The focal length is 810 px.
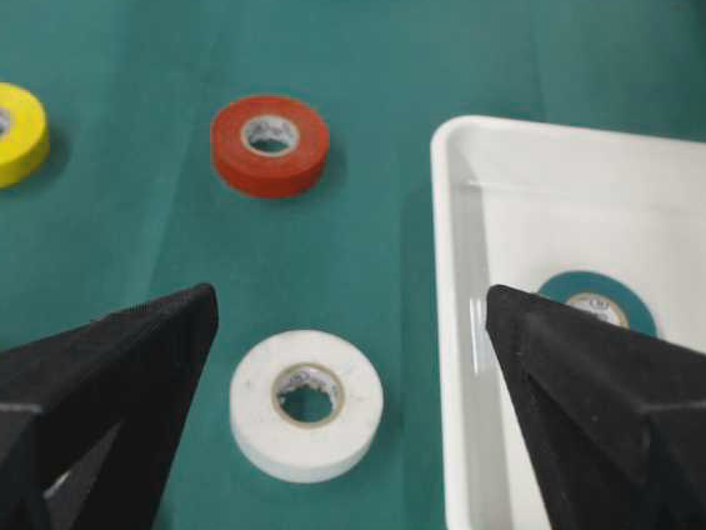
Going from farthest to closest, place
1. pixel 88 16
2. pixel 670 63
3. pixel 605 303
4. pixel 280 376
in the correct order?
pixel 670 63 → pixel 88 16 → pixel 605 303 → pixel 280 376

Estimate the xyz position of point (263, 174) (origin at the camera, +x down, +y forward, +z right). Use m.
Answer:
(-0.054, 0.488, -0.054)

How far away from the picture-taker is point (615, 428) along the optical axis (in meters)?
0.096

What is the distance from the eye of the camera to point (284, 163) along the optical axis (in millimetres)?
495

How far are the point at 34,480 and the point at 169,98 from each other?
0.484 metres

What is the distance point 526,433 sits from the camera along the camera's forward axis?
0.134m

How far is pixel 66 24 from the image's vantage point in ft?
1.878

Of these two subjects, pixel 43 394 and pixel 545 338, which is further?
pixel 545 338

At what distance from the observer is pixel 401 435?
41.7cm

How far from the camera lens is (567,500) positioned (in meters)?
0.118

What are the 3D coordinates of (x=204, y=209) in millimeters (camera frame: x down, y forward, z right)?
(-33, 489, -89)

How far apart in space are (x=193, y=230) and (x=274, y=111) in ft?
0.330

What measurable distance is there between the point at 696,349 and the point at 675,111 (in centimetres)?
21.6

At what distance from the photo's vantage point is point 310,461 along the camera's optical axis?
15.15 inches

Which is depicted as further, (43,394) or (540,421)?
(540,421)

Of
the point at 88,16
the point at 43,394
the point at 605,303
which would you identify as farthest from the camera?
the point at 88,16

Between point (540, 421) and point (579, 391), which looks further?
point (540, 421)

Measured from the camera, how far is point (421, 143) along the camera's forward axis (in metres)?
0.550

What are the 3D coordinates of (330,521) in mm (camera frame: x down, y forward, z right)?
(122, 385, -11)

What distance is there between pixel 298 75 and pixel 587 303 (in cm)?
26.0

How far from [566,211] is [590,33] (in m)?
0.205

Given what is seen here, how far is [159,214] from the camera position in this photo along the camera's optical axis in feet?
1.583

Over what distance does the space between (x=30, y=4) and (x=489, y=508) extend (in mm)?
463
